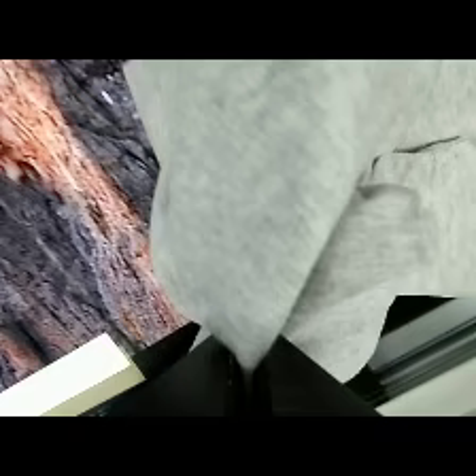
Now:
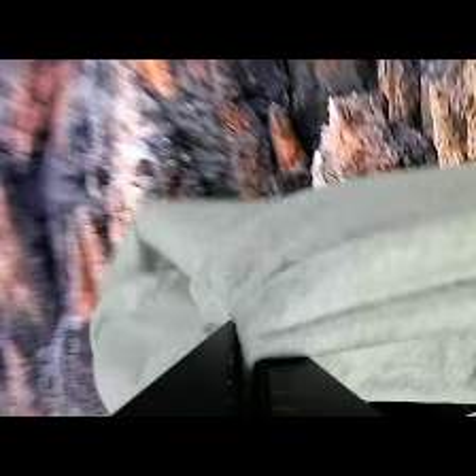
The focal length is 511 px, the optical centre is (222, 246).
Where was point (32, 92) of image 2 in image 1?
out of view
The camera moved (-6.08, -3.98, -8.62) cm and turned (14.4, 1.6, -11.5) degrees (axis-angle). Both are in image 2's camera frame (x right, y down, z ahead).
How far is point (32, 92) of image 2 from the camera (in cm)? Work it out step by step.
In image 1: out of view, so can't triangulate
Depth ≈ 36.6 cm
